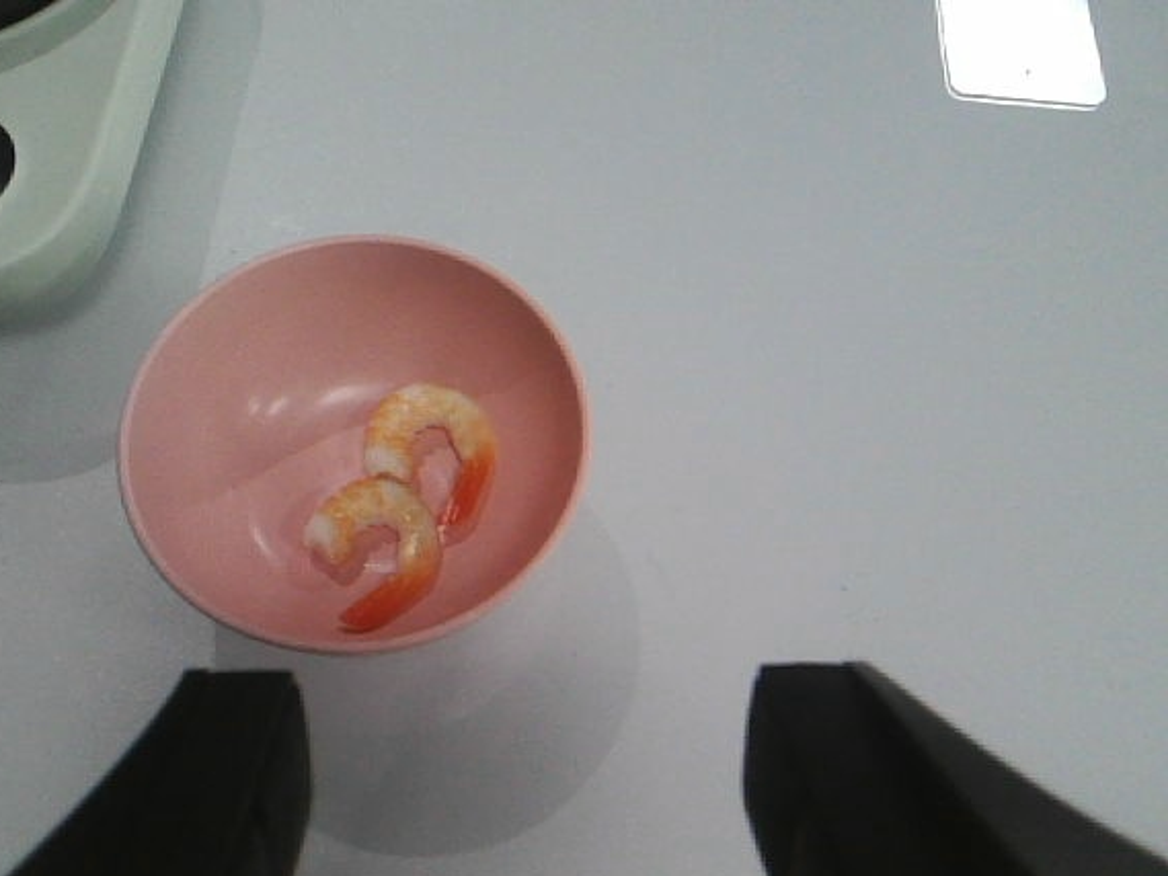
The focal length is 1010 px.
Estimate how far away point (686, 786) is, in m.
0.309
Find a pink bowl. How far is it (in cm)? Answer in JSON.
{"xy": [257, 388], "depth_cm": 33.1}
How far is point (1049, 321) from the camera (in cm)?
38.3
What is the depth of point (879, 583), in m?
0.337
